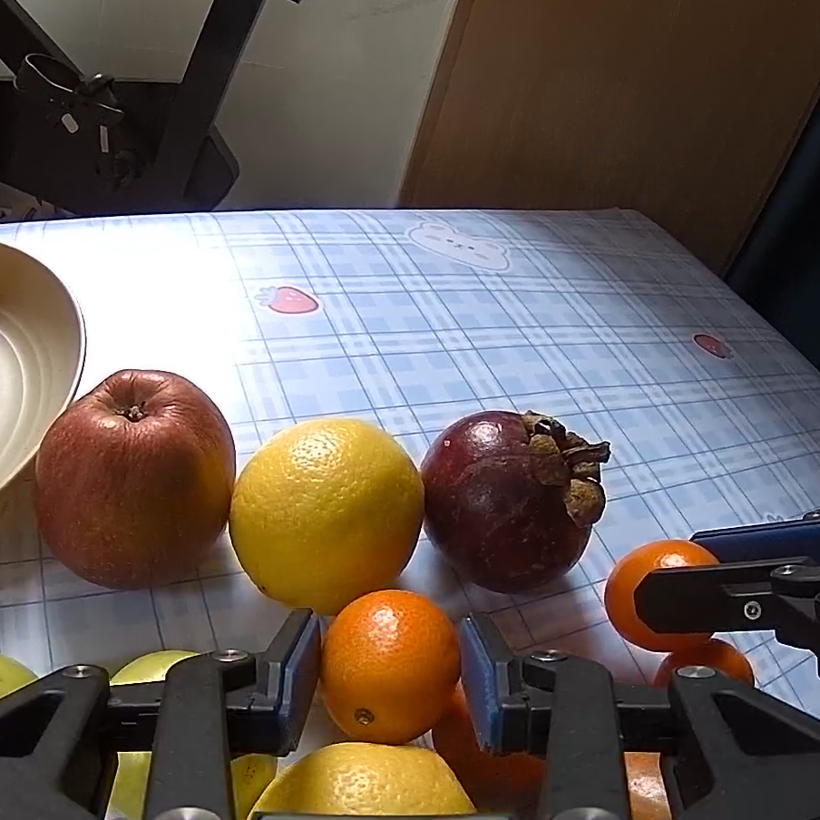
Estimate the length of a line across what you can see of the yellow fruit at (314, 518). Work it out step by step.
True size ≈ 5.6 cm
Edge pixels: (239, 559), (414, 466)
Size in the image = √((414 − 239)² + (559 − 466)²) = 198 px
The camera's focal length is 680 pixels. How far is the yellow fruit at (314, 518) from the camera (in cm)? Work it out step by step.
Distance from the camera = focal length × true size ÷ size in the image = 680 × 5.6 ÷ 198 = 19.2 cm
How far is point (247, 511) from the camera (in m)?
0.180
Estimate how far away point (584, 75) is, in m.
0.465
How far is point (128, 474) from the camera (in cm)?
16.5
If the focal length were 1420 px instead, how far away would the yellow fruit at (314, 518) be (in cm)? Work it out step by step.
Distance from the camera = focal length × true size ÷ size in the image = 1420 × 5.6 ÷ 198 = 40.2 cm
